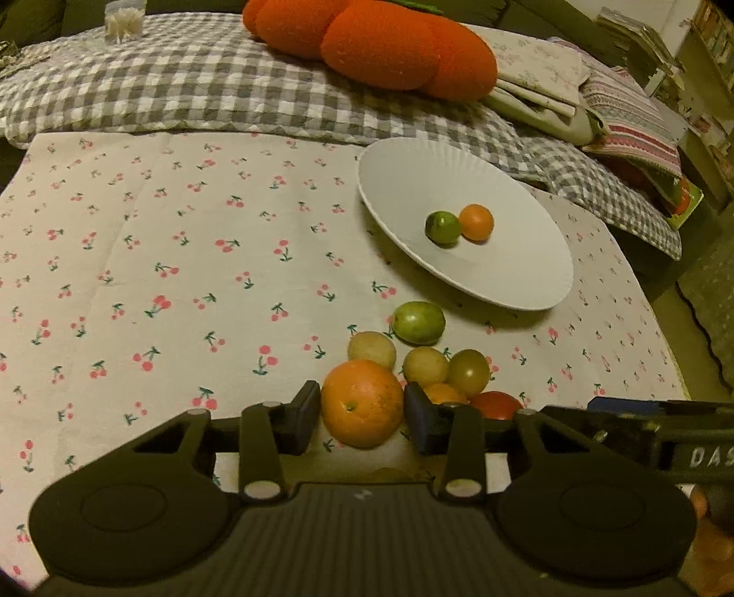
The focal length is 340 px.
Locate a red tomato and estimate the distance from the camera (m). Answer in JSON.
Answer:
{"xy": [497, 404], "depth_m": 0.183}

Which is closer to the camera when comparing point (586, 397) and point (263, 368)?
point (263, 368)

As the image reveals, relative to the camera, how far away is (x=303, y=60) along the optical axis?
0.33 meters

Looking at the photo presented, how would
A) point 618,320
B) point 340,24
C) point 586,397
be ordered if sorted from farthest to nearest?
point 618,320 > point 340,24 > point 586,397

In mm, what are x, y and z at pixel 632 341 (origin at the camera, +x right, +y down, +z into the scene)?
(321, 38, 312)

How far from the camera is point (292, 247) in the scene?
0.769ft

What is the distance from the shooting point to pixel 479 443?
0.08 m

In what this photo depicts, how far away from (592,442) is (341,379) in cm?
10.7

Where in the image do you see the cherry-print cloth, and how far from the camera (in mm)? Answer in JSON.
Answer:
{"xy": [138, 257], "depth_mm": 199}

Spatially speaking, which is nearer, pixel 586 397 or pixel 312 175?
pixel 586 397

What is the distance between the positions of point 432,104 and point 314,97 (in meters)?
0.16

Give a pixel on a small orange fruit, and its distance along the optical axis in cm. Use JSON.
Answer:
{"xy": [476, 222], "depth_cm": 29.0}

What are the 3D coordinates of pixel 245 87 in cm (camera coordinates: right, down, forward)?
(-12.3, -23.2, 29.0)

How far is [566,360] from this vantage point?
257mm

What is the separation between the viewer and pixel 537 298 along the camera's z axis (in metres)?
0.24

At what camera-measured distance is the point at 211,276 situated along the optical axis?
0.21m

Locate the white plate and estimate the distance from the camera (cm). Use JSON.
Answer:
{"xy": [542, 294], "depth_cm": 24.6}

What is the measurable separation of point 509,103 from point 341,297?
0.53 m

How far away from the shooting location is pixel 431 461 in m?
0.18

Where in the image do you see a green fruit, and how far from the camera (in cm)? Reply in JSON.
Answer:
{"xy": [419, 322], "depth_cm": 21.0}

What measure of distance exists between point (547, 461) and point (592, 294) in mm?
352

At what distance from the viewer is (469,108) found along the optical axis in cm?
42.0
